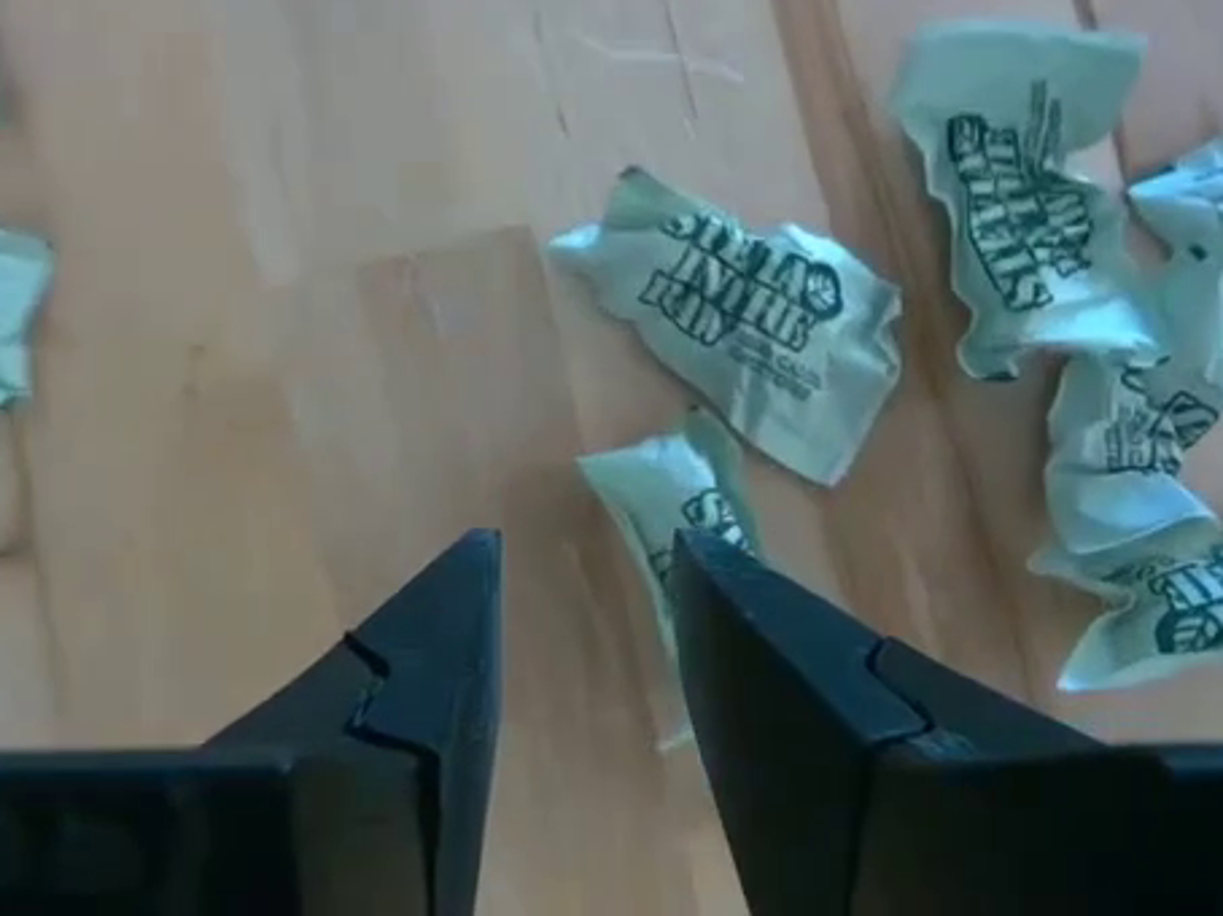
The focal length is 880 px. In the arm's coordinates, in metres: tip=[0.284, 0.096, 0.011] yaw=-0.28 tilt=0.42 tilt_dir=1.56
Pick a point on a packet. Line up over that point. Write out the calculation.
Packet: pixel (758, 311)
Where the gripper would land: (610, 557)
Offset right in the picture ~ 0.021 m
Offset up in the picture ~ 0.035 m
Picture right, in the arm's axes = (cos(yaw), sin(yaw)) = (cos(-0.28), sin(-0.28)) = (0.961, -0.276)
Picture up, in the arm's axes = (-sin(yaw), cos(yaw)) = (0.276, 0.961)
Move = offset right * picture right + offset up * picture up = 0.021 * (0.961, -0.276) + 0.035 * (0.276, 0.961) = (0.030, 0.028) m
Goal = tip + move = (0.284, 0.096) + (0.030, 0.028) = (0.314, 0.124) m
Length of the move = sqrt(0.030**2 + 0.028**2) = 0.041 m
Already lined up (within 0.02 m)? 0.041 >= 0.02, so no
